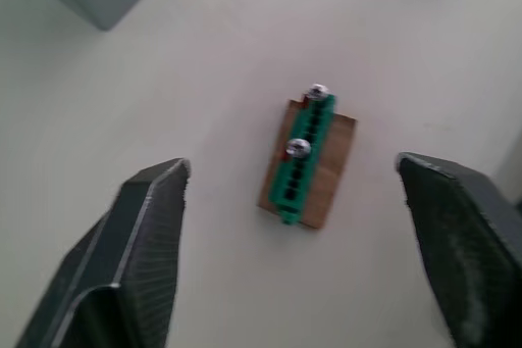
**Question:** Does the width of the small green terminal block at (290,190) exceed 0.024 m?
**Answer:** No.

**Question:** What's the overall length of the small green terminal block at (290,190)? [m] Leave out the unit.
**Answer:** 0.052

